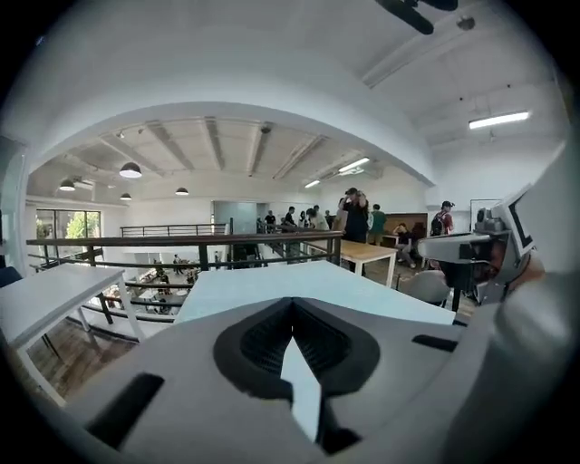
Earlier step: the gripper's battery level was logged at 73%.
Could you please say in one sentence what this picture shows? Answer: It shows a wide-angle view from a gripper's camera of an upper-floor indoor space with white tables, dark railings and several people in the background.
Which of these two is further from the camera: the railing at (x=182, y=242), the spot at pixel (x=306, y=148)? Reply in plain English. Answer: Seen from the camera, of the railing at (x=182, y=242) and the spot at pixel (x=306, y=148) the further one is the spot at pixel (x=306, y=148).
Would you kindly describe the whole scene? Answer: The gripper's grey body and black jaws fill the foreground, with light-coloured tables just beyond them. Dark railings border an upper level that overlooks a lower floor, and several people are gathered toward the back and right. The room has white walls and a white ceiling with hanging lamps and bright tube lights.
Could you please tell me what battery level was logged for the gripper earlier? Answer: 73%
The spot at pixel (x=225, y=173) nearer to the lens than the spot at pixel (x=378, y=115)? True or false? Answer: false
